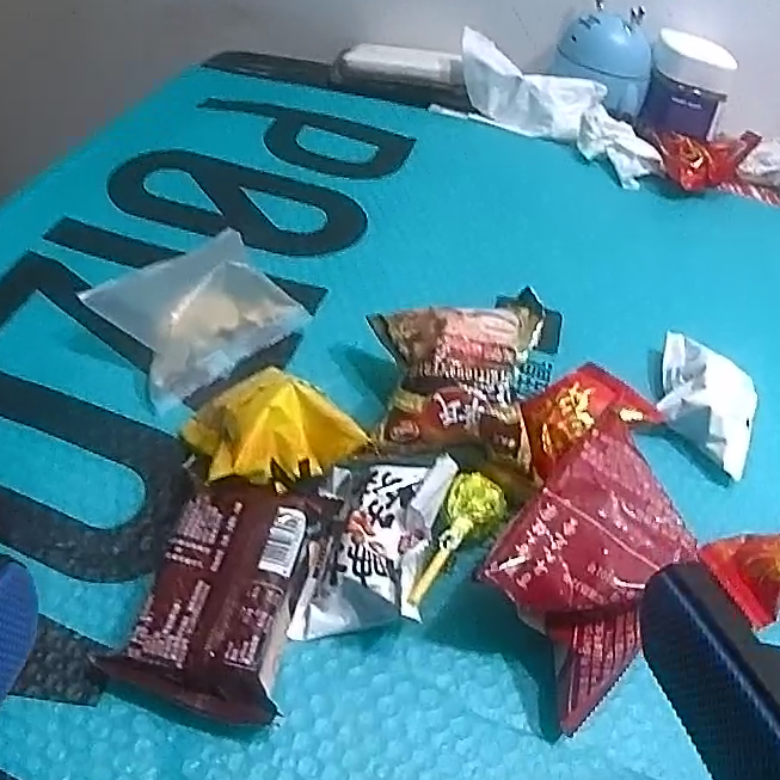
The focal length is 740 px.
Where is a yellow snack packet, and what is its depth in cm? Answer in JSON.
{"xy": [271, 425], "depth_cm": 27.3}
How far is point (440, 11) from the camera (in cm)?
61.5
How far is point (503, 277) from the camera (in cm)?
42.4
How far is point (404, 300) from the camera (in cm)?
40.1
